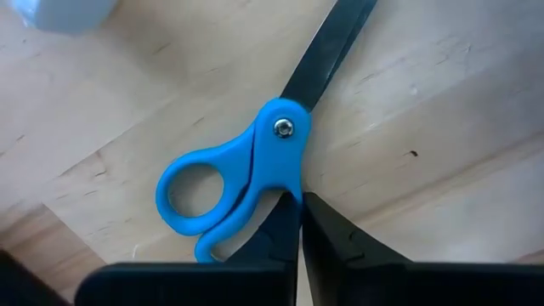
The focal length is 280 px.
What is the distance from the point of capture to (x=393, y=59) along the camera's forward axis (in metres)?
0.09

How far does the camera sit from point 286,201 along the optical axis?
3.76 inches

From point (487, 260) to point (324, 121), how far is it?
93mm

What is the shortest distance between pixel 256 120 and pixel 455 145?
6.9 centimetres

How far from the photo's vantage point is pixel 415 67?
0.09 metres

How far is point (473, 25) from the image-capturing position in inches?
3.16

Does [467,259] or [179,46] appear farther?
[467,259]

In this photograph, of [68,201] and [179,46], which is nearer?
[179,46]

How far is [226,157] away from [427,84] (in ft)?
0.23

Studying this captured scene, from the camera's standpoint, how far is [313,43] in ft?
0.27

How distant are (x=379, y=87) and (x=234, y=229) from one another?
7.1 cm

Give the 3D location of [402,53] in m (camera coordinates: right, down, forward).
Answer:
(0.039, -0.031, 0.084)

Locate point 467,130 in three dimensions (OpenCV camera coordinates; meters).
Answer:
(0.065, -0.009, 0.093)

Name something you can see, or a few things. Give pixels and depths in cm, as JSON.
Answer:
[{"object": "pivot screw", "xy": [284, 128], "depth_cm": 8.8}]

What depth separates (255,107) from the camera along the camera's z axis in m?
0.09

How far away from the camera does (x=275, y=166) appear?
92 mm

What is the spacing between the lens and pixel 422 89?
3.46 inches

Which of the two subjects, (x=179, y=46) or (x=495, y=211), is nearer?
(x=179, y=46)
